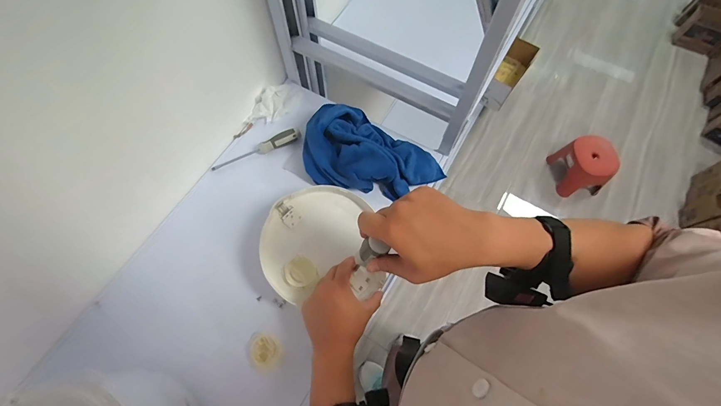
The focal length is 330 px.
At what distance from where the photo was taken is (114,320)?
0.570 meters

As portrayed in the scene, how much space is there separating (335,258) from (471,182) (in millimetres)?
1275

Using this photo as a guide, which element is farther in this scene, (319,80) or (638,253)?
(319,80)

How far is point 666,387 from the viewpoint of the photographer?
0.617 ft

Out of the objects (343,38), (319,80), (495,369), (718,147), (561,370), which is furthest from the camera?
(718,147)

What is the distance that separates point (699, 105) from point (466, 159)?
1349 millimetres

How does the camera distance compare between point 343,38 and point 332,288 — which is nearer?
point 332,288

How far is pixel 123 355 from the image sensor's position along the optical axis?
559mm

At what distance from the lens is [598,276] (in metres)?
0.354

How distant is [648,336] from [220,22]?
71.6 cm

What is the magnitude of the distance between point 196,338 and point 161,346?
6.4cm

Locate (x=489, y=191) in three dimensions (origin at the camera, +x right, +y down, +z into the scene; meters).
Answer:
(0.657, -0.060, 1.694)

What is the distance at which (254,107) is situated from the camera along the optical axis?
2.347ft

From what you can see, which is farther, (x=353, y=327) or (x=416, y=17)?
(x=416, y=17)

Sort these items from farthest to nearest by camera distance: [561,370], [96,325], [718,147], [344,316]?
1. [718,147]
2. [96,325]
3. [344,316]
4. [561,370]

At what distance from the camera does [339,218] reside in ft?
1.973

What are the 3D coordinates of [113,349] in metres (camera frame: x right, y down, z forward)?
(-0.411, 0.244, 0.554)

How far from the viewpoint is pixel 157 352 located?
0.592 m

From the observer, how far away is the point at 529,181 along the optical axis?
186.5cm

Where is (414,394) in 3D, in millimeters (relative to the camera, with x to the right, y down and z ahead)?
(56, 197, 342)

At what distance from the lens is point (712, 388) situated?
7.07 inches

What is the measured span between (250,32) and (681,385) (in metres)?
0.724

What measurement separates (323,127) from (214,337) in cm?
46.6
